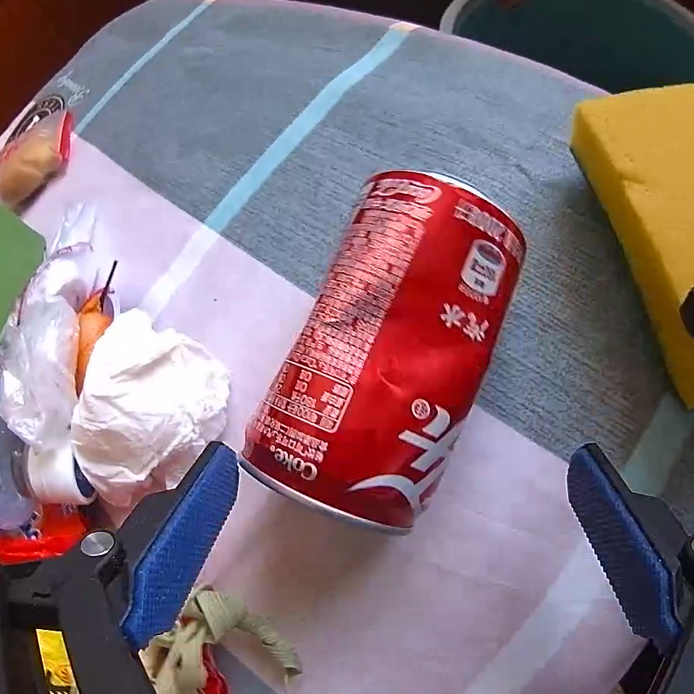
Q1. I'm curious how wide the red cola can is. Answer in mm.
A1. About 49 mm

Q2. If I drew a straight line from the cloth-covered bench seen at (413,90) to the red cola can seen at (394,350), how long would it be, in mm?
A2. About 160 mm

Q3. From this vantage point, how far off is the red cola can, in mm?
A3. About 113 mm

